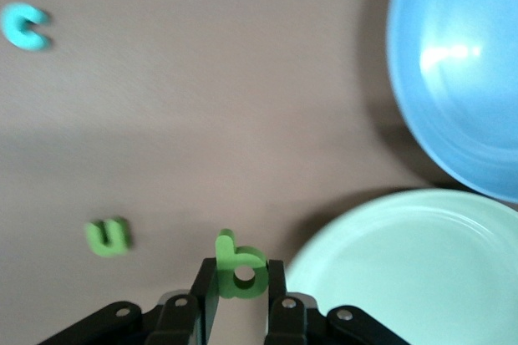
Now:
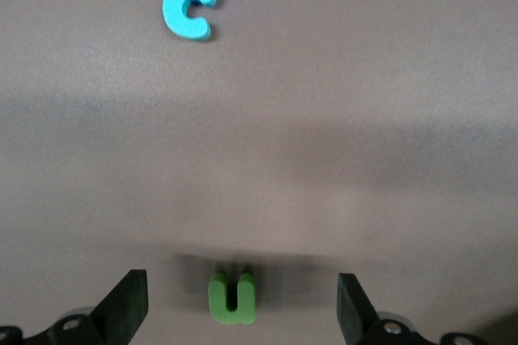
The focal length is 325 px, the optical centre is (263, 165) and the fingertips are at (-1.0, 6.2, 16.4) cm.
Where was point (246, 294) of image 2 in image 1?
[116, 231]
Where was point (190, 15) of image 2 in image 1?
[25, 31]
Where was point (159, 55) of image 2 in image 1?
[13, 65]
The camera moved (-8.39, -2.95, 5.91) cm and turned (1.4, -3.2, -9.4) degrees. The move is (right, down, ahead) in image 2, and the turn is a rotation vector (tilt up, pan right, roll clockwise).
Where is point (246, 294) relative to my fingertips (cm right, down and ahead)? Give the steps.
In image 1: (116, 231)
Lens distortion: small
Corrected for the turn = (116, 231) rotated by (-1.4, 3.2, 9.4) degrees = (128, 215)
Parallax in x = 128 − 246 = -118 px
Pixels from centre = 128 − 263 = -135 px
Depth = (focal length × move right − pixels from centre × move ahead) ÷ parallax = (325 × (-8.39) − (-135) × 5.91) ÷ (-118) = (-2726.75 − (-797.85)) ÷ (-118) = -1928.9 ÷ (-118) = 16.3 cm
Right of the camera = (x − centre x) × depth ÷ focal length = (246 − 263) × 16.3 ÷ 325 = -0.9 cm
Down from the camera = (y − centre y) × depth ÷ focal length = (294 − 165) × 16.3 ÷ 325 = 6.5 cm
Offset = (right, down, depth) − fingertips = (-0.9, 6.5, 16.3) − (-1.0, 6.2, 16.4) = (0.1, 0.3, -0.1) cm
Between the fingers? yes
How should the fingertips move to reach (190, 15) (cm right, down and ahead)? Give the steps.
In image 1: (25, 31)
Lens distortion: small
Corrected for the turn = (25, 31) rotated by (-1.4, 3.2, 9.4) degrees = (77, 11)
Parallax in x = 77 − 190 = -113 px
Pixels from centre = 77 − 263 = -186 px
Depth = (focal length × move right − pixels from centre × move ahead) ÷ parallax = (325 × (-8.39) − (-186) × 5.91) ÷ (-113) = (-2726.75 − (-1099.26)) ÷ (-113) = -1627.49 ÷ (-113) = 14.4 cm
Right of the camera = (x − centre x) × depth ÷ focal length = (190 − 263) × 14.4 ÷ 325 = -3.2 cm
Down from the camera = (y − centre y) × depth ÷ focal length = (15 − 165) × 14.4 ÷ 325 = -6.6 cm
Offset = (right, down, depth) − fingertips = (-3.2, -6.6, 14.4) − (-1.0, 6.2, 16.4) = (-2.2, -12.8, -2.0) cm
Between the fingers? no
